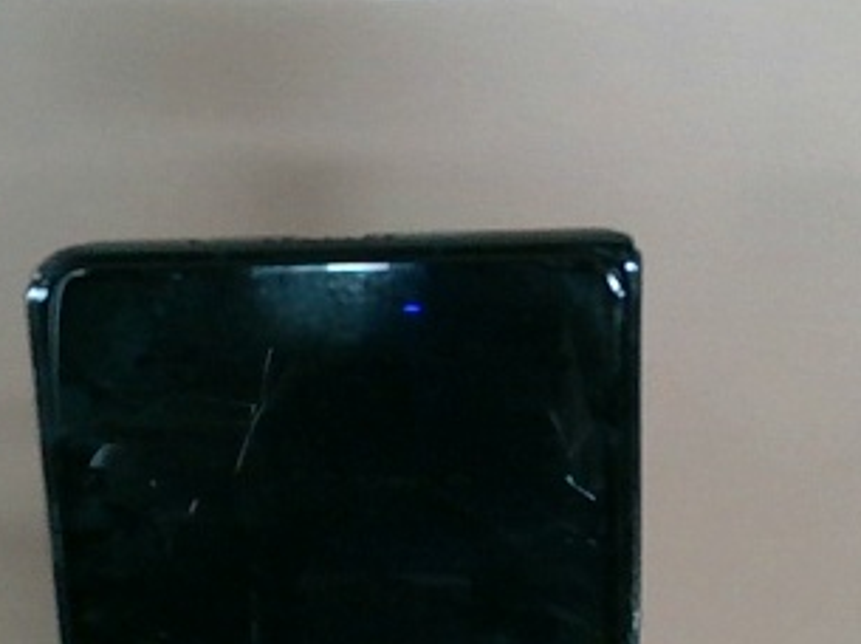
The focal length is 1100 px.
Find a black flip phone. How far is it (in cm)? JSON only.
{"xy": [342, 464], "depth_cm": 12.9}
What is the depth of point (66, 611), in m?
0.135
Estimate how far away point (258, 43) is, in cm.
25.8
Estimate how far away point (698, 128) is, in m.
0.282
